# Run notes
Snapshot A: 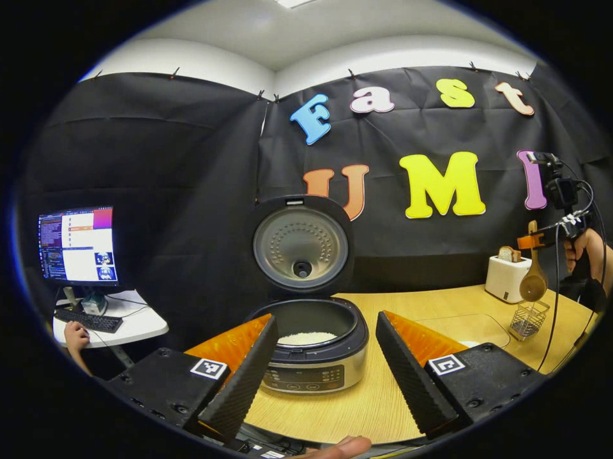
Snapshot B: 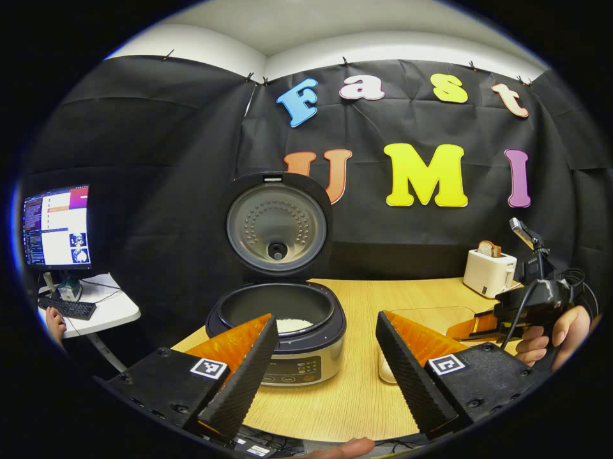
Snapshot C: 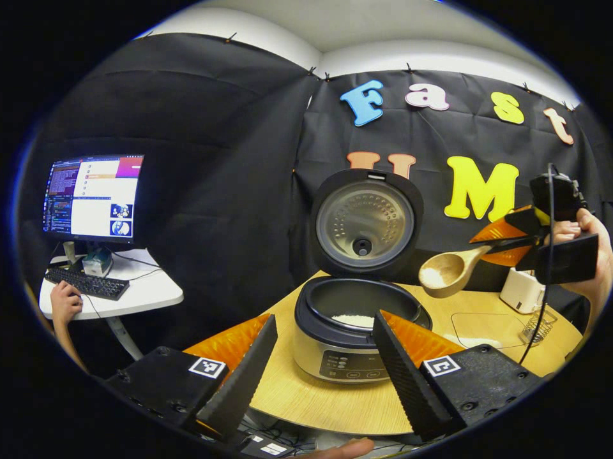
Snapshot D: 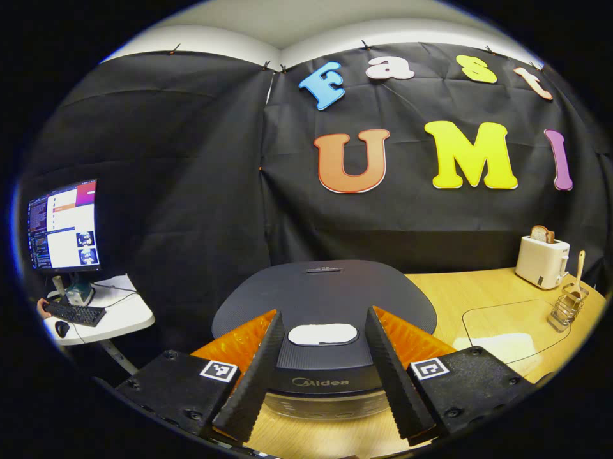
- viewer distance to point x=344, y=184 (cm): 83.5
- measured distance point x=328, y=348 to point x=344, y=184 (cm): 79.1
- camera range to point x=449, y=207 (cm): 62.3
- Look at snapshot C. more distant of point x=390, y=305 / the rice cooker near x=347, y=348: point x=390, y=305
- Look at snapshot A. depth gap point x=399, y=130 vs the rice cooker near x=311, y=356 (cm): 53.4
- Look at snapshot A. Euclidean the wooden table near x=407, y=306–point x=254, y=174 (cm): 110.3
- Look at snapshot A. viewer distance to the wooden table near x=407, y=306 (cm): 60.6
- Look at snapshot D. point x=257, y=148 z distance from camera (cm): 96.0
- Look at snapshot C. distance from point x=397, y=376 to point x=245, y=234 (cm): 94.1
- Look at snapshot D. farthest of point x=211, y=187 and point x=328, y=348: point x=211, y=187
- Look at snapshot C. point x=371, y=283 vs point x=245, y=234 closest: point x=371, y=283
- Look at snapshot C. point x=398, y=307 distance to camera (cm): 32.7
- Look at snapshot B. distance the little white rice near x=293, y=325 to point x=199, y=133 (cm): 106.2
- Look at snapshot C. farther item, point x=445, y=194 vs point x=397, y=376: point x=445, y=194
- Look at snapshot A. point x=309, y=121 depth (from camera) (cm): 105.0
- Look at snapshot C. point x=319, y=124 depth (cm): 104.5
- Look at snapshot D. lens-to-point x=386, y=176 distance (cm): 74.5
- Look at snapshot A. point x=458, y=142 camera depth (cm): 60.2
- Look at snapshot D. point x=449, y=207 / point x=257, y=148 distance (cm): 94.4
